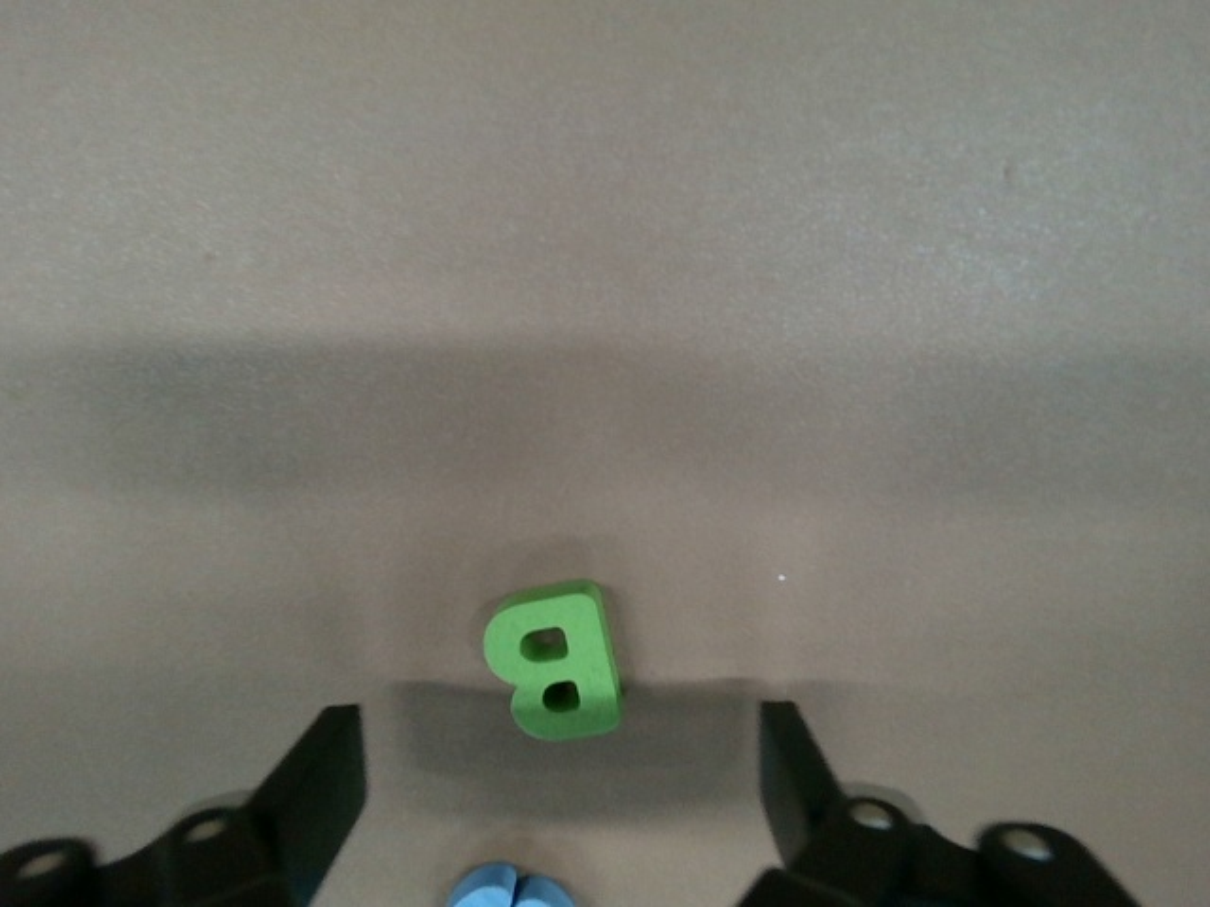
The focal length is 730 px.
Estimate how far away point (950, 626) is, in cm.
15.5
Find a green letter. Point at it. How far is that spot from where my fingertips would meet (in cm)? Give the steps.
Where the fingertips would meet: pixel (561, 722), depth ≈ 16.4 cm
Green letter: pixel (549, 647), depth ≈ 15.6 cm
Forward = object depth − fingertip depth = 15.6 − 16.4 = -0.8 cm
Right of the fingertips ≈ -0.2 cm
Down from the fingertips ≈ -1.9 cm
Distance = √(forward² + right² + down²) = √((-0.8)² + (-0.2)² + (-1.9)²) = 2.1 cm
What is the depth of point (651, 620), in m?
0.16
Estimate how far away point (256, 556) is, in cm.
15.7
